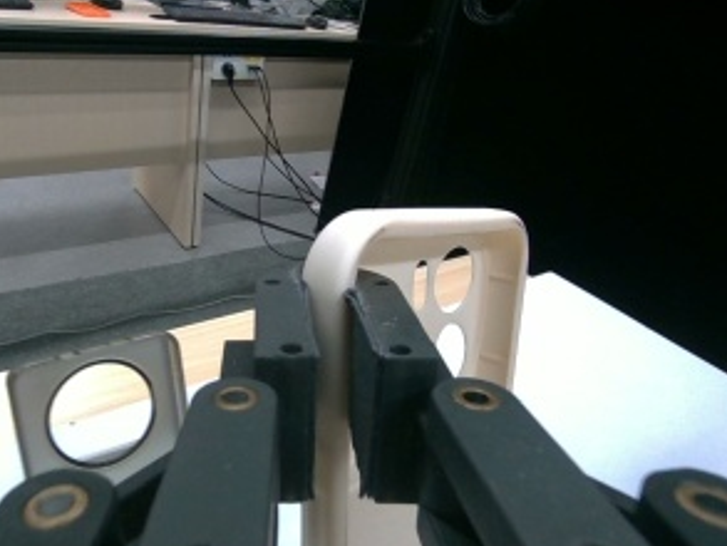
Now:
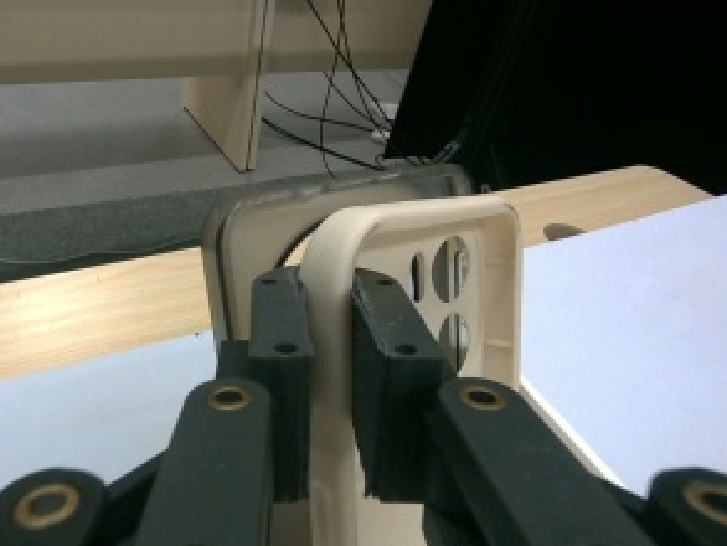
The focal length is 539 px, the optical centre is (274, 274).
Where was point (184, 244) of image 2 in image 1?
[131, 320]
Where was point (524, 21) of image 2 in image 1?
[421, 114]
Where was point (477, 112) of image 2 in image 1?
[392, 190]
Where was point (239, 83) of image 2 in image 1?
[181, 169]
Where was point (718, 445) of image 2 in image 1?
hidden
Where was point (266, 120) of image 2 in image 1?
[211, 197]
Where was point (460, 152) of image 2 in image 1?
hidden
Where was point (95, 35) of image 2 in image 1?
[44, 136]
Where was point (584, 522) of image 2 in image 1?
on the gripper
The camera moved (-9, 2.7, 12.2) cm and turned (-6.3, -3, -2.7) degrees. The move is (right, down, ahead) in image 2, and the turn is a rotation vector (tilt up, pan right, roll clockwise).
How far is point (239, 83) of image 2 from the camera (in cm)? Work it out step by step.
In image 1: (181, 169)
Lens distortion: small
With the camera's turn undone = (181, 169) rotated by (6.3, 3, 2.7) degrees = (214, 103)
Disparity in x = 214 − 239 = -25 px
Pixels from centre = 214 − 274 = -60 px
Depth = (focal length × move right − pixels from centre × move ahead) / disparity = (539 × (-9) − (-60) × 12.2) / (-25) = (-4851 − (-732)) / (-25) = -4119 / (-25) = 164.8 cm
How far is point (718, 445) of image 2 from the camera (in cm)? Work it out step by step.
In image 1: hidden, so can't triangulate
Estimated depth ≈ 27.6 cm
